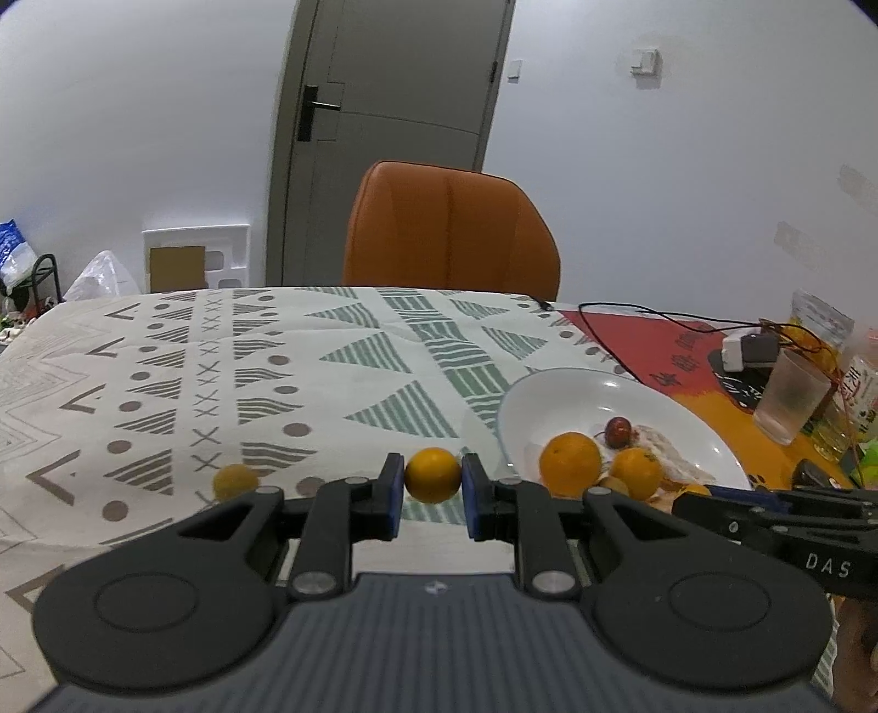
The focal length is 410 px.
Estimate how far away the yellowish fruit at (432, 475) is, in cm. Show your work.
Real size ~ 1.9 cm
Edges: (432, 447), (432, 503)
Size in the image = 503 - 447 = 56 px
Distance = focal length * real size / size in the image = 410 * 1.9 / 56 = 13.9 cm
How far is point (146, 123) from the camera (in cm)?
104.4
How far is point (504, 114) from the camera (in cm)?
145.8
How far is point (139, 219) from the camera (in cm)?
122.8
